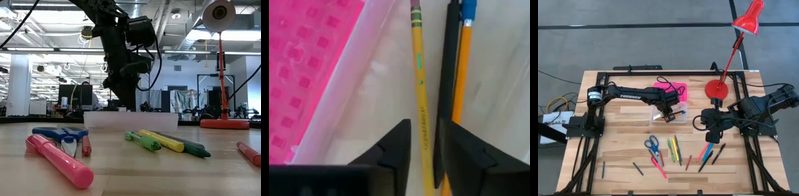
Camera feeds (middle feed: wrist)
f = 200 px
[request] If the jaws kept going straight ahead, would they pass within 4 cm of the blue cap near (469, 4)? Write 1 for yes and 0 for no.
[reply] 0
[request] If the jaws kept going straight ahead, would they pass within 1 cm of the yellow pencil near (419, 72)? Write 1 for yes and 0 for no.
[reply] 0
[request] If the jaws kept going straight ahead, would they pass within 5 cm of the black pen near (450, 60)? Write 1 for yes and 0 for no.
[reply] 1
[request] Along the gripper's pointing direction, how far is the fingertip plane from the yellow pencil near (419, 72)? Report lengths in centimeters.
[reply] Around 4.0 cm forward.
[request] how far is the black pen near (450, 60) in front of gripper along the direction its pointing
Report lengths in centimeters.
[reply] That'd be 4.7 cm.
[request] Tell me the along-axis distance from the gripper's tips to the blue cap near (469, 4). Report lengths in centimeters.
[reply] 5.8 cm in the pointing direction.
